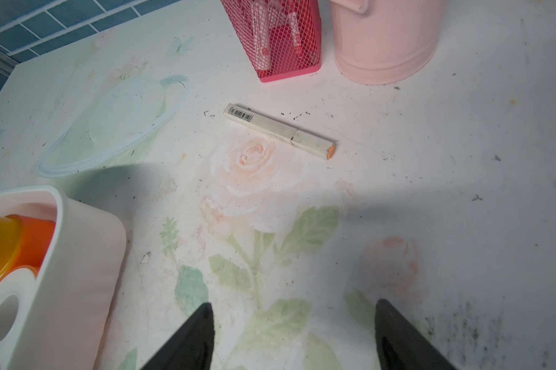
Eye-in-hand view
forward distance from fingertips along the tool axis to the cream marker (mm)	147
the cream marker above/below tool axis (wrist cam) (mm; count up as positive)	44
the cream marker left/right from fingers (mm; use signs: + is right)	-12
